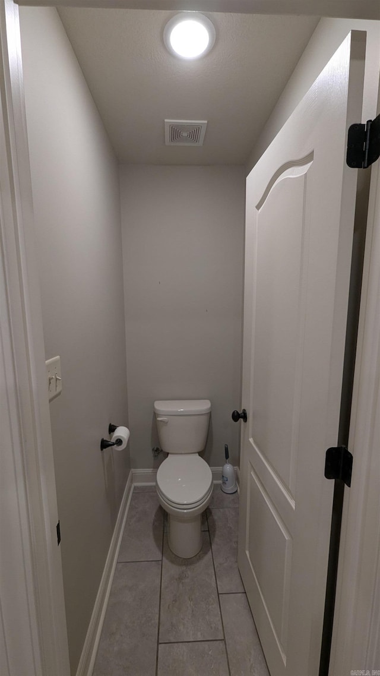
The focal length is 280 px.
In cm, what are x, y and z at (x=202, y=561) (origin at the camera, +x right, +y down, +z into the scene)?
(7, 126, 155)

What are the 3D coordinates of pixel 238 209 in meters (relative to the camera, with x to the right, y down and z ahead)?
(0.35, -0.91, 1.96)

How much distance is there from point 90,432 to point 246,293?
3.05 ft

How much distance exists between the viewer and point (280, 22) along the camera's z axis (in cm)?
93

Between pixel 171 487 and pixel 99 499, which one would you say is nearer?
pixel 99 499

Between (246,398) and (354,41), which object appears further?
(246,398)

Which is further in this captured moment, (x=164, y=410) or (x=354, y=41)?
(x=164, y=410)

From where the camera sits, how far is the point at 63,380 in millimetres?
922

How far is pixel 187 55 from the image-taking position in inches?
40.9

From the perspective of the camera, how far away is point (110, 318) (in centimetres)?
157

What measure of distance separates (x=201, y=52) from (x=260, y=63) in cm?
25

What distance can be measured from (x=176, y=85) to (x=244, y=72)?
0.29m

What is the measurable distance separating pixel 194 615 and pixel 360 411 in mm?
1357

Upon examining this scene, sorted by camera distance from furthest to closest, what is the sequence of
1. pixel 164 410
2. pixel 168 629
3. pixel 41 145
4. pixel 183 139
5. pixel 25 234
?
pixel 164 410, pixel 183 139, pixel 168 629, pixel 41 145, pixel 25 234

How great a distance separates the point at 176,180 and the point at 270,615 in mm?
2335

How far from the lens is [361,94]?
1.89 feet

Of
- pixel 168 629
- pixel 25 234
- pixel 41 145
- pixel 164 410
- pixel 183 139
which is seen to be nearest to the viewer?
pixel 25 234

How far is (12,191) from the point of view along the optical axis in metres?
0.50

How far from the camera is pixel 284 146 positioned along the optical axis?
0.87 meters

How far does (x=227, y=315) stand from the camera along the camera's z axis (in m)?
2.05

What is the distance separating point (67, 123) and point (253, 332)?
3.44 ft

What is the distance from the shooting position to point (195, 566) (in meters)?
1.52

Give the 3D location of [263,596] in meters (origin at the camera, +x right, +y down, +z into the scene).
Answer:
(0.30, 1.04, 1.11)
